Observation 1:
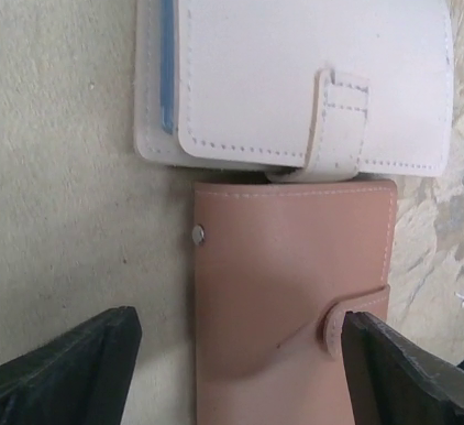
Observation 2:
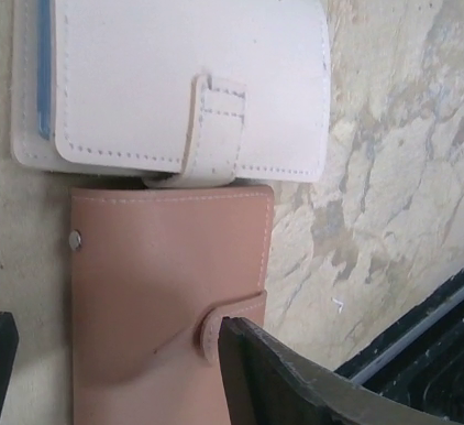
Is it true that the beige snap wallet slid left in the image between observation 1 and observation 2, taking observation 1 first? yes
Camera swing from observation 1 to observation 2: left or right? right
